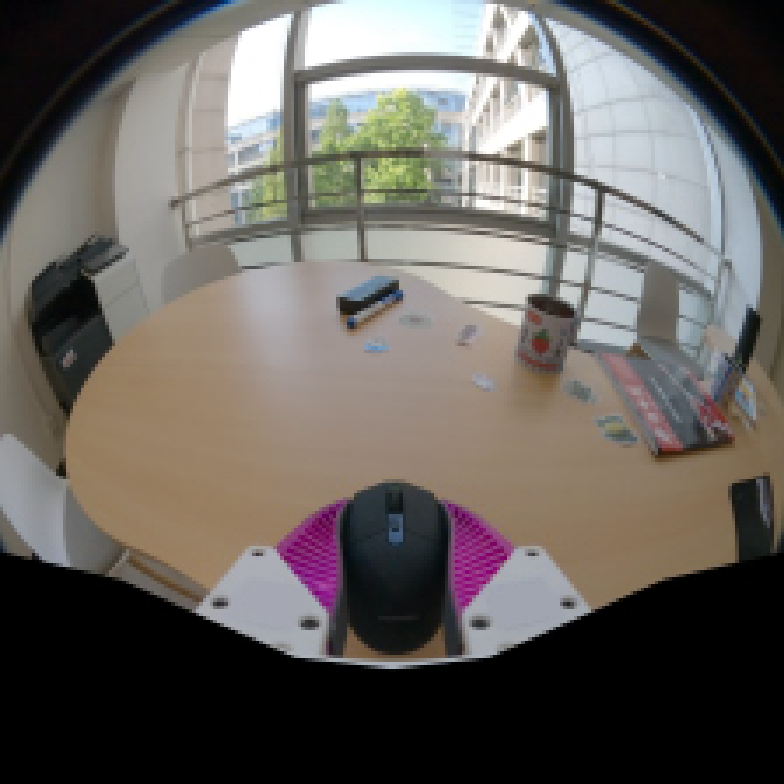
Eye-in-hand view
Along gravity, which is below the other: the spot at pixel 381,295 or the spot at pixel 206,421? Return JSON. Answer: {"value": "spot at pixel 206,421"}
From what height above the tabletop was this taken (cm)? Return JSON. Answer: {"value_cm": 22.0}
